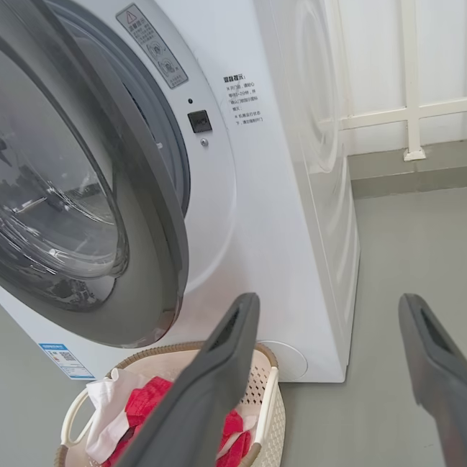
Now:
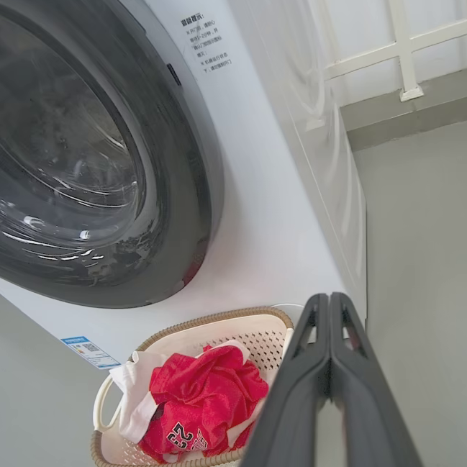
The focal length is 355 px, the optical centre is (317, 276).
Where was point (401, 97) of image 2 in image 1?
[405, 157]
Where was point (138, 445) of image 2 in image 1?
[101, 466]
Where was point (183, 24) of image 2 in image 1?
[225, 80]
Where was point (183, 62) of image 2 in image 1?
[219, 112]
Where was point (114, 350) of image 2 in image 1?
[91, 365]
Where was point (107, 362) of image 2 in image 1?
[81, 373]
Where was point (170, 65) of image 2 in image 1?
[202, 113]
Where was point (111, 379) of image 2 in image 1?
[86, 393]
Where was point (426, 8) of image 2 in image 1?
[437, 81]
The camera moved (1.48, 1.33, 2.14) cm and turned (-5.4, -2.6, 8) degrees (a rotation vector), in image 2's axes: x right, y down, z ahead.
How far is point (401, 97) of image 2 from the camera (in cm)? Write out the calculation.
Match in image 1: (405, 157)
Lens distortion: small
Corrected for the turn = (405, 157) rotated by (5.4, 2.6, -8) degrees = (405, 104)
Parallax in y = 104 − 97 = 7 px, too small to triangulate
Depth ≈ 115.0 cm
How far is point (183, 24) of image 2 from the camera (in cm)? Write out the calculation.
Match in image 1: (225, 80)
Lens distortion: too large to triangulate
Depth ≈ 30.1 cm
